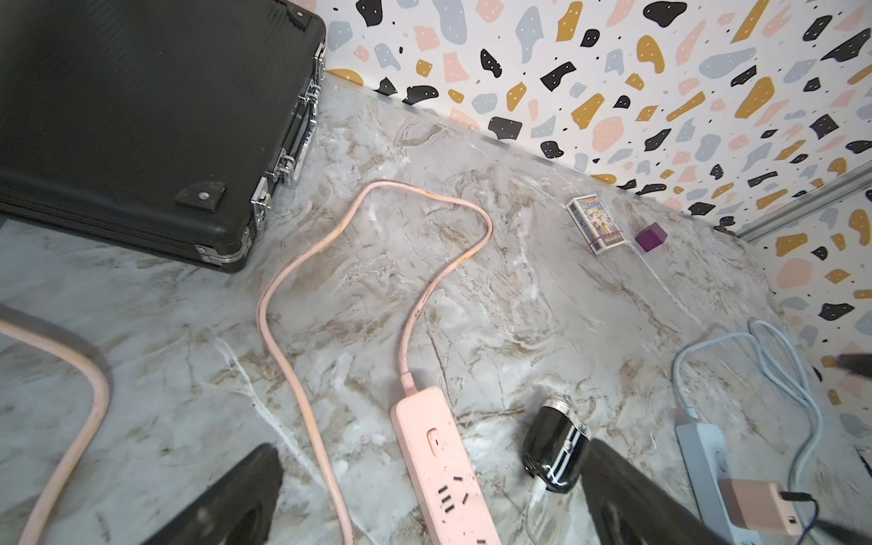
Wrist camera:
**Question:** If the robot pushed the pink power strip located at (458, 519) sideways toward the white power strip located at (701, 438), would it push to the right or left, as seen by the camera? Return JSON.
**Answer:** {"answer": "right"}

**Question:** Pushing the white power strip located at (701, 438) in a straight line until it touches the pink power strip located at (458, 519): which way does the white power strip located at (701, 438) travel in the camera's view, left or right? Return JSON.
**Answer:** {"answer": "left"}

